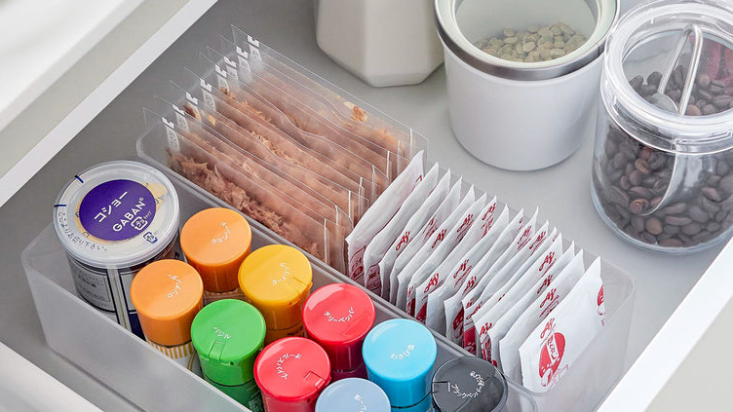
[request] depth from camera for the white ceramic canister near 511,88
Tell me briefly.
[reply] It's 44 inches away.
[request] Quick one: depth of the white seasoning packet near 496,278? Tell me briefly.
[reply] Looks like 42 inches.
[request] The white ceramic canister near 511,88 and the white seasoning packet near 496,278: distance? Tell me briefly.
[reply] The distance is about 5 inches.
